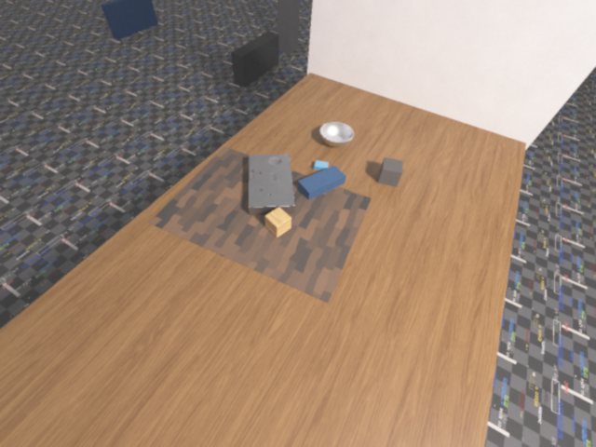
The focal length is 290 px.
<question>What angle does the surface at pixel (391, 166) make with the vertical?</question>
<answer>88 degrees</answer>
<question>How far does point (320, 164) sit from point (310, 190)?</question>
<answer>0.11 meters</answer>
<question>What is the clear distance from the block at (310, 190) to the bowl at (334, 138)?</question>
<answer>0.08 meters</answer>
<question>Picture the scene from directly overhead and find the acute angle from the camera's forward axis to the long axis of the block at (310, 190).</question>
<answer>53 degrees</answer>
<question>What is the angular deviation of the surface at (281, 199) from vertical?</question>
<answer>90 degrees</answer>
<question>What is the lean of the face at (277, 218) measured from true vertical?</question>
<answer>89 degrees</answer>
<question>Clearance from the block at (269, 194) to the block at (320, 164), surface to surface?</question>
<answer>0.06 meters</answer>
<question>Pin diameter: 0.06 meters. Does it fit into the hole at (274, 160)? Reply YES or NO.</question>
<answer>NO</answer>
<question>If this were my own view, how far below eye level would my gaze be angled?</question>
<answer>53 degrees</answer>
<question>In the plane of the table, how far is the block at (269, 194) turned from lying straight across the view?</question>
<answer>85 degrees</answer>
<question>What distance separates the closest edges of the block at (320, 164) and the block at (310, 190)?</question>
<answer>0.01 meters</answer>
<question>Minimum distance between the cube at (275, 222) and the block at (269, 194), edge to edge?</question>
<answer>0.01 meters</answer>
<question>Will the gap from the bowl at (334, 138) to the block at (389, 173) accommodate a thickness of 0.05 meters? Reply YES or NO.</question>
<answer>YES</answer>
